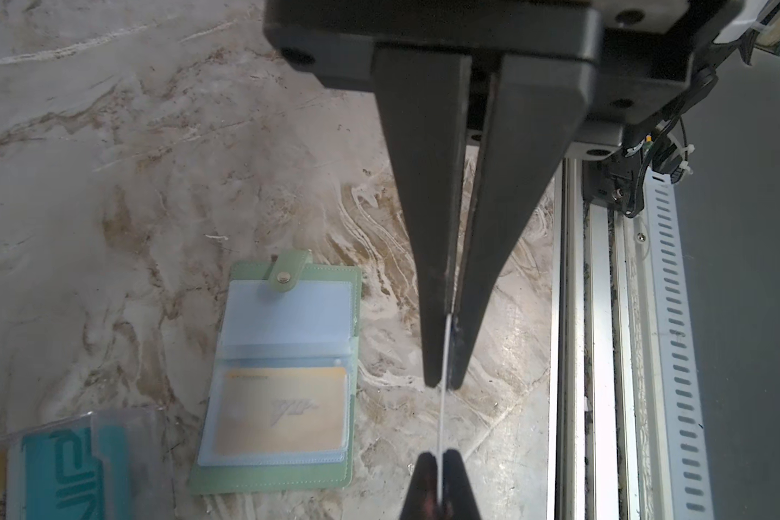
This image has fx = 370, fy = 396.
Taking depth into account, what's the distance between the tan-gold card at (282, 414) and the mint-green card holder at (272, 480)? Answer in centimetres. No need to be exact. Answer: 4 centimetres
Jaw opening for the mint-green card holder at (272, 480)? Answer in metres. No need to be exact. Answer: 0.10 metres
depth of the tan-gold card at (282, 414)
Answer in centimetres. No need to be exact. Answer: 26 centimetres
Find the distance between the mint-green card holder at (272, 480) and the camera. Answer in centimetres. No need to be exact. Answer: 25 centimetres
